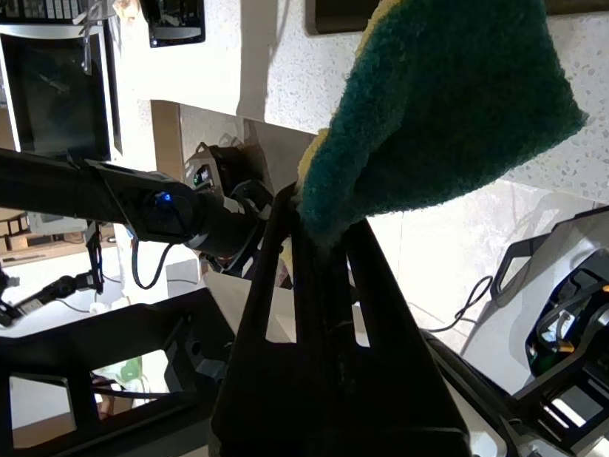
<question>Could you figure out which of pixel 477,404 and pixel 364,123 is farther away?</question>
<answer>It's pixel 477,404.</answer>
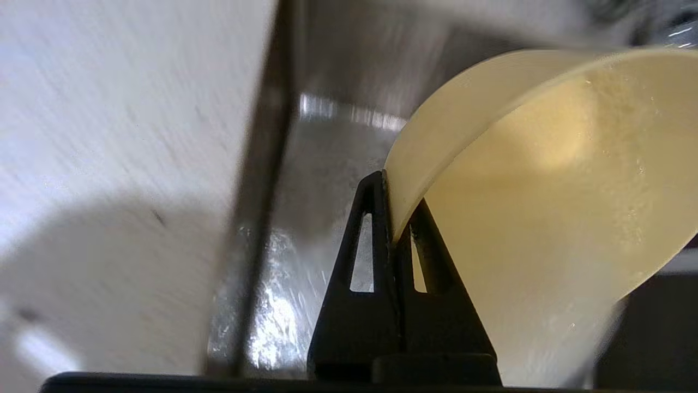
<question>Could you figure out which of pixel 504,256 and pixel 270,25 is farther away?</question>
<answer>It's pixel 270,25.</answer>
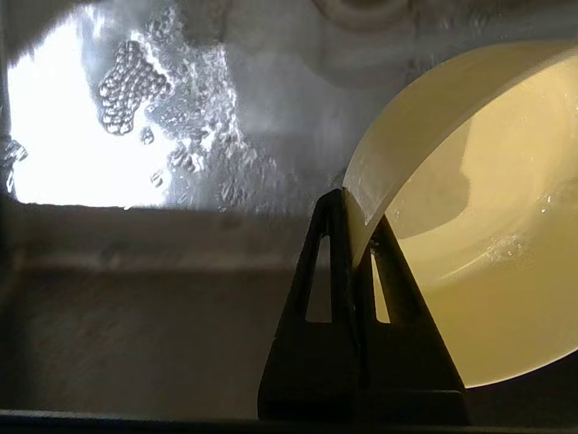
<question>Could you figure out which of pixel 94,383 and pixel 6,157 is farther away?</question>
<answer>It's pixel 6,157.</answer>
